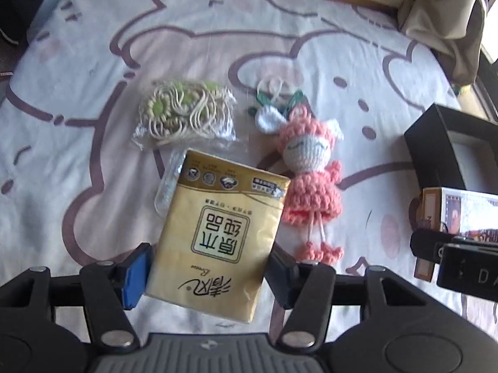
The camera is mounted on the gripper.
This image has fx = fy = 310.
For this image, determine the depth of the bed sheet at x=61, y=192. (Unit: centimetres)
Roughly 27.0 cm
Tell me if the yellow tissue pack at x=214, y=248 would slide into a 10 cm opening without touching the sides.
Yes
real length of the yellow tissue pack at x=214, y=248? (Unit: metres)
Roughly 0.063 m
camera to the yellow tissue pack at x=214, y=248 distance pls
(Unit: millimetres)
Roughly 123 mm
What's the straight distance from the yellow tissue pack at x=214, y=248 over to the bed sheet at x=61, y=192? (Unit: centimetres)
Roughly 20.5 cm
